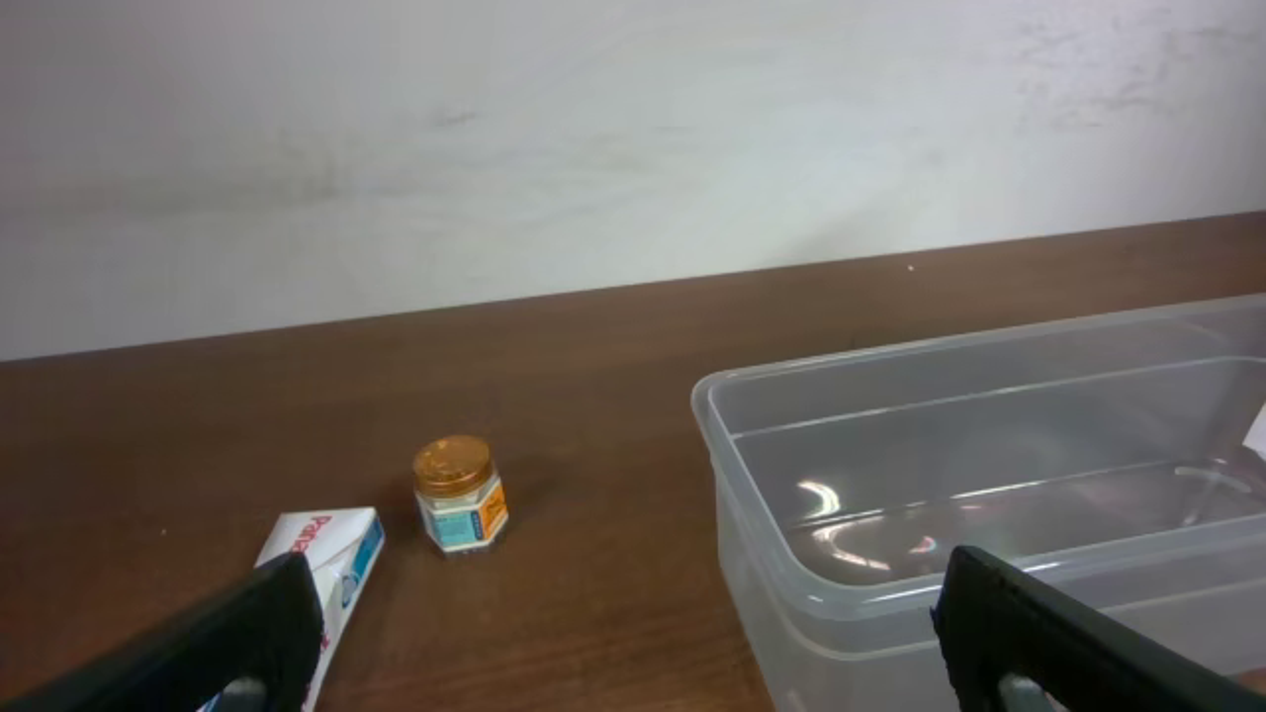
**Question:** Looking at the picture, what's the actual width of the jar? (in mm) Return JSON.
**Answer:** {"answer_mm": 41}

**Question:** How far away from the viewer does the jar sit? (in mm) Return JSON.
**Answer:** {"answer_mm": 318}

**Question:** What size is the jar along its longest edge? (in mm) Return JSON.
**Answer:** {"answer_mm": 59}

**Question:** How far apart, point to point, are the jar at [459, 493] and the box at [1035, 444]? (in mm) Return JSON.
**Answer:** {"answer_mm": 298}

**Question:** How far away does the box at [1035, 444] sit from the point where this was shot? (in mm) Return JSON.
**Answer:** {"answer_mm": 335}

